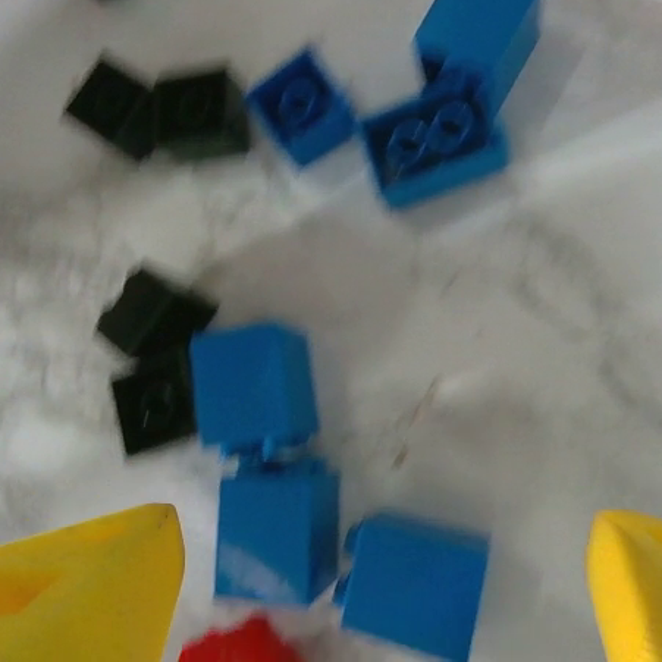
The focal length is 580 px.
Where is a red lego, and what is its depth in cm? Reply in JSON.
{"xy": [253, 640], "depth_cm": 18.4}
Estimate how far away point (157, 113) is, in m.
0.225
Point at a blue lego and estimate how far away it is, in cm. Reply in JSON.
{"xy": [413, 587], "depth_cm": 16.7}
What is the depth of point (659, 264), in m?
0.198
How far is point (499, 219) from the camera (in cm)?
21.4
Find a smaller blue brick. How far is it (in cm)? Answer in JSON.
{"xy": [304, 112], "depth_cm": 21.7}
